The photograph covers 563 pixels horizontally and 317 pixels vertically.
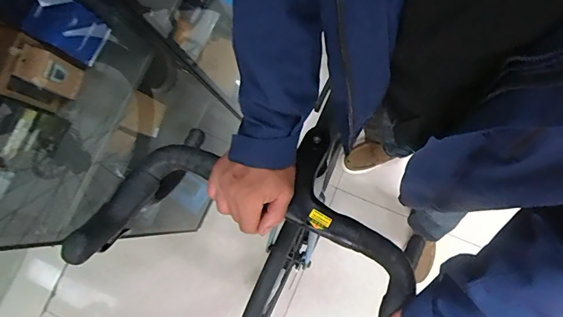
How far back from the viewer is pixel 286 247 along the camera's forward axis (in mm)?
729

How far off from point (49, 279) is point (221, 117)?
32.44 inches

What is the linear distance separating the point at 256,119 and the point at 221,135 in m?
0.923

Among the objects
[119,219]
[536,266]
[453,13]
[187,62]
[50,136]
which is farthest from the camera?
[187,62]

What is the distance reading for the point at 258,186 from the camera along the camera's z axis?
49.6 cm

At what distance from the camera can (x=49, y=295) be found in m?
1.439

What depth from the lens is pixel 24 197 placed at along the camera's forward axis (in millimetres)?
1030

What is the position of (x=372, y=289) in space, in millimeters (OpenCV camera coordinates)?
(301, 427, 1281)

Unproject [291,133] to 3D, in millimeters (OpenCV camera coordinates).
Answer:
(14, -32, 493)

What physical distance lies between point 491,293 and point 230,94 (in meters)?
1.123

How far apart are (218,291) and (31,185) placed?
610 mm

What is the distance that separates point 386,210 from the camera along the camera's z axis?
1347mm

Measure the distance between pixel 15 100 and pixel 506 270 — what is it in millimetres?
710

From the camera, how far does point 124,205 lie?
0.549 meters

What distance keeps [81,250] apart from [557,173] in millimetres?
509

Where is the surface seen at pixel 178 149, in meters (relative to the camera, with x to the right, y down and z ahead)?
(-0.142, -0.013, 0.578)

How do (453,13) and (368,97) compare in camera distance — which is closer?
(453,13)

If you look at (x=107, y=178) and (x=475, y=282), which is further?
(x=107, y=178)

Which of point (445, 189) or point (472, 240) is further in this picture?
point (472, 240)

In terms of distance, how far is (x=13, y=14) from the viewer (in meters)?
0.652

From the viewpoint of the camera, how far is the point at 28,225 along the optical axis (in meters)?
1.068

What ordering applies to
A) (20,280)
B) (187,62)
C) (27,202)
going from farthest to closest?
(20,280)
(187,62)
(27,202)

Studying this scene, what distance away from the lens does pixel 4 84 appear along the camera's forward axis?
653mm
